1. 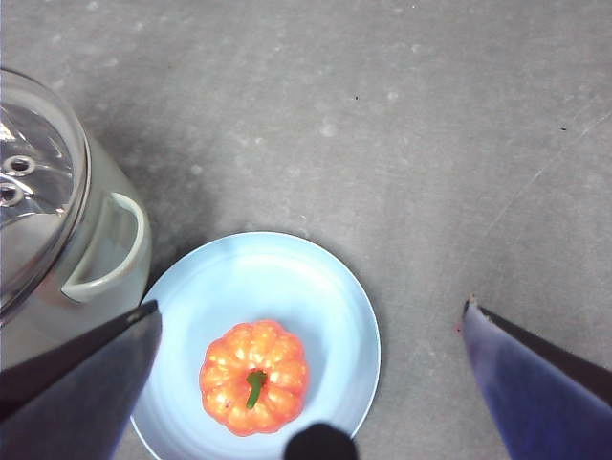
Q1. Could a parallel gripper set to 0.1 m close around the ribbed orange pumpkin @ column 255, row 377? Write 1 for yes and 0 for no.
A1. 1

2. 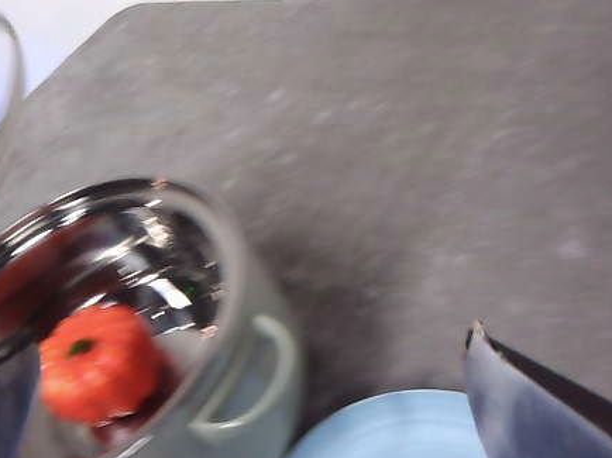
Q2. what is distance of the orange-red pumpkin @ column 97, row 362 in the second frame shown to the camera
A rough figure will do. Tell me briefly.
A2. That's 0.40 m.

